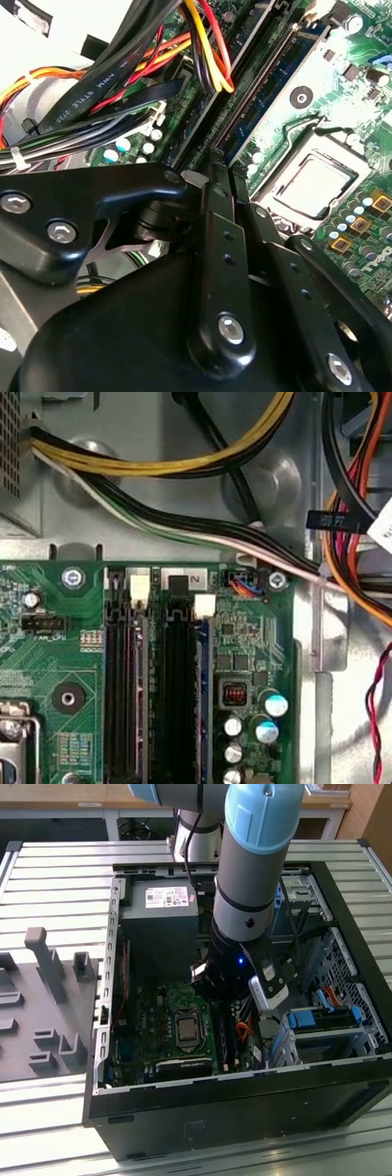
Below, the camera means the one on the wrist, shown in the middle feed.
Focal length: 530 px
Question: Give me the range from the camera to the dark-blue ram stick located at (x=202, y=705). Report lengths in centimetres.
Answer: 16.8 cm

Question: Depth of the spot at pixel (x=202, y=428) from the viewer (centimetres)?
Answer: 19.9 cm

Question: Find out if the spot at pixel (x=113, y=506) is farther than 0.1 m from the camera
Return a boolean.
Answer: True

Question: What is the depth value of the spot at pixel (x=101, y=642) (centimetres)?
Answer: 18.3 cm

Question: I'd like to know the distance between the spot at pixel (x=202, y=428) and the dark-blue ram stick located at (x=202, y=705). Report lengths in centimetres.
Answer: 10.2 cm

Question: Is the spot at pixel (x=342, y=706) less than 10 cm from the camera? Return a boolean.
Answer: False

